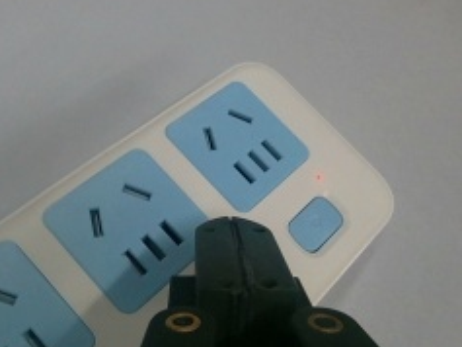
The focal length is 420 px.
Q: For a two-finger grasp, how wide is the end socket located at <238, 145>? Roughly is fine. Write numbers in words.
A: Thirty-four millimetres
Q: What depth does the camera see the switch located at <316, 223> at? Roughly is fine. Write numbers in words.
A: One hundred twenty-five millimetres
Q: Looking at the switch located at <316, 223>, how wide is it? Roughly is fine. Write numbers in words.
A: Twelve millimetres
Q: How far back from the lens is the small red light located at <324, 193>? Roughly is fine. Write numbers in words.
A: One hundred twenty-nine millimetres
